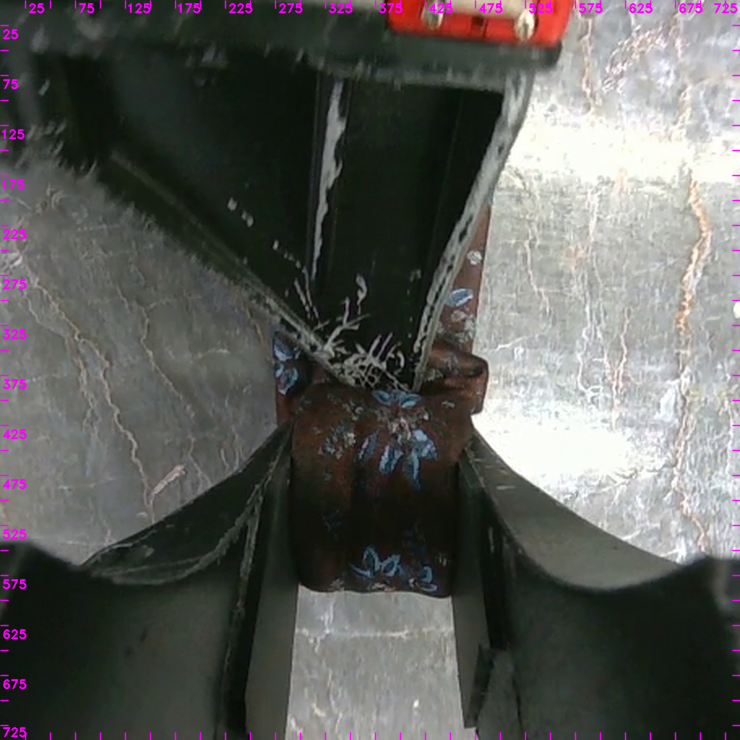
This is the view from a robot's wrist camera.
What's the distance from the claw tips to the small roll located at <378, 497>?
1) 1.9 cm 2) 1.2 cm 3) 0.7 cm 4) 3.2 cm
4)

